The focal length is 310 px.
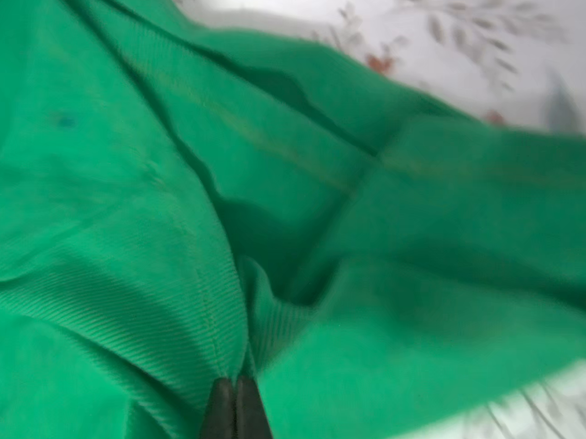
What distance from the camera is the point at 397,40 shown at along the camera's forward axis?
0.431ft

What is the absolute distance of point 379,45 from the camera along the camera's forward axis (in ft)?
0.43

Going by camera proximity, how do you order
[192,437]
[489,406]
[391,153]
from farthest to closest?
1. [489,406]
2. [391,153]
3. [192,437]

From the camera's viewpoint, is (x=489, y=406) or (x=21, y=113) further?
(x=489, y=406)

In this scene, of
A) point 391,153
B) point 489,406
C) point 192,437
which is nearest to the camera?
point 192,437

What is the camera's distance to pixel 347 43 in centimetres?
13.1

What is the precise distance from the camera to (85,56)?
109 millimetres

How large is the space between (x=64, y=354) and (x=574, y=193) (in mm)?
213

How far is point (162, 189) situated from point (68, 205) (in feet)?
0.14

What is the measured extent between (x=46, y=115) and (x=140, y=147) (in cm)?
4.3

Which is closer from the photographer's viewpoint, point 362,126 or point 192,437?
point 192,437

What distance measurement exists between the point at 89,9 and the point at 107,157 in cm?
5.6

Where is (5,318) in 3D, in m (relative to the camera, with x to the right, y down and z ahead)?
(-0.131, 0.043, 0.117)

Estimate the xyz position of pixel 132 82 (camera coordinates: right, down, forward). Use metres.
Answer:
(-0.065, -0.052, 0.114)

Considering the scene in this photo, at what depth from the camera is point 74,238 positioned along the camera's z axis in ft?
0.37

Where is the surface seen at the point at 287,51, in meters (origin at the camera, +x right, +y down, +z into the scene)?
(-0.003, -0.062, 0.123)

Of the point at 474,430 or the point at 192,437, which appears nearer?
the point at 192,437

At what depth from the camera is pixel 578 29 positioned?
0.440ft

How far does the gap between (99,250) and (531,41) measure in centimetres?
18.3

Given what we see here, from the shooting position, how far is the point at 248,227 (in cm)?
12.6

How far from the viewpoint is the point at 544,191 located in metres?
0.13

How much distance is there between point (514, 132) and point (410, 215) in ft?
0.15

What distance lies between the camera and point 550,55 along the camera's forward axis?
135mm
